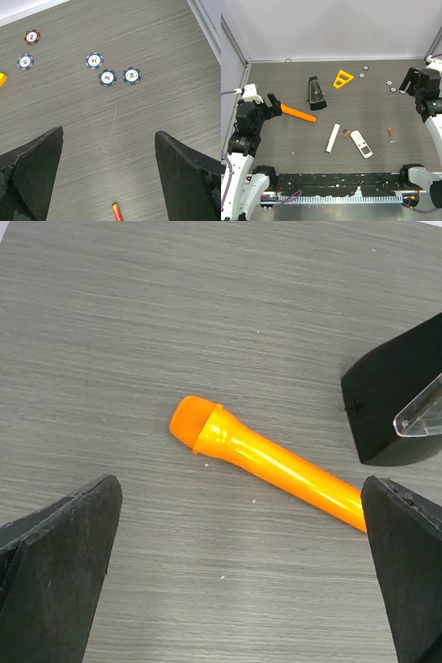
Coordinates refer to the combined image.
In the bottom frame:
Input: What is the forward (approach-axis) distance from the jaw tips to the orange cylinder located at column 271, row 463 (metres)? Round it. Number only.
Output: 0.13
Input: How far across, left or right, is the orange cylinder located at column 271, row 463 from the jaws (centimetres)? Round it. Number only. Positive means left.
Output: -2
